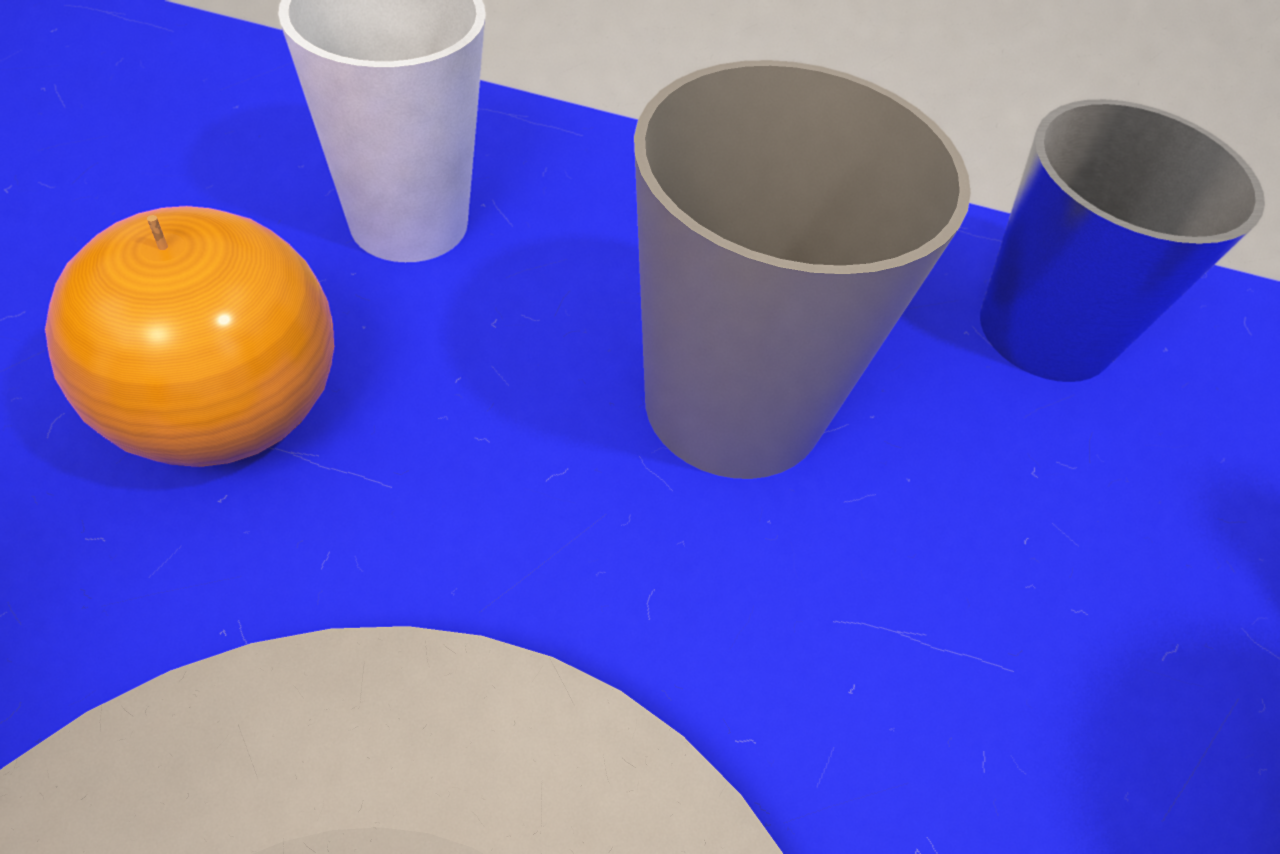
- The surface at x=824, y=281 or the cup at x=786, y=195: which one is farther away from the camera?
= cup at x=786, y=195
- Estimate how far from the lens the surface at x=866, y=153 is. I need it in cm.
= 29.6
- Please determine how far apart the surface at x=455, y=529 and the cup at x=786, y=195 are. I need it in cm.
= 15.2
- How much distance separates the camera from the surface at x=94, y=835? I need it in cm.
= 23.1
